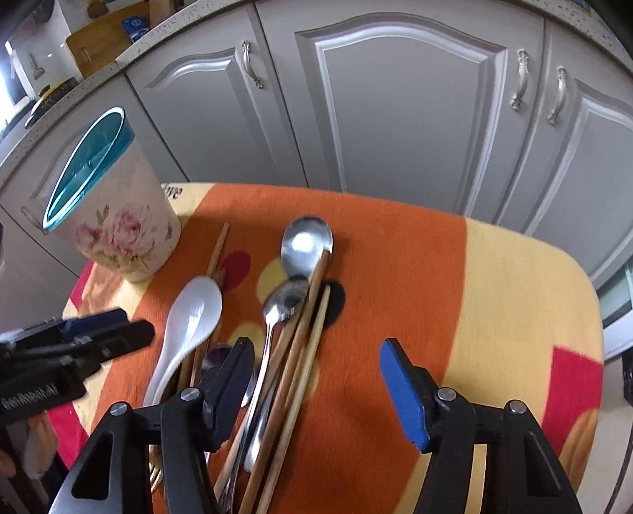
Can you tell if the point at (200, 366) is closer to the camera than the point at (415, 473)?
no

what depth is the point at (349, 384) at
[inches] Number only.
5.4

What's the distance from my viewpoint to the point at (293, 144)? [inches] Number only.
20.8

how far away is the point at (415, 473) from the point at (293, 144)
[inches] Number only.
22.6

